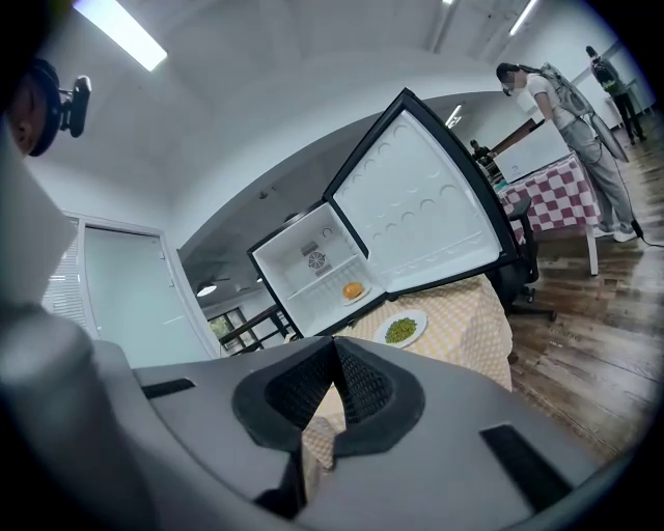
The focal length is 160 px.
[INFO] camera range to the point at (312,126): 1.37m
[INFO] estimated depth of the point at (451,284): 0.40m
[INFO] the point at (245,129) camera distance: 1.36m
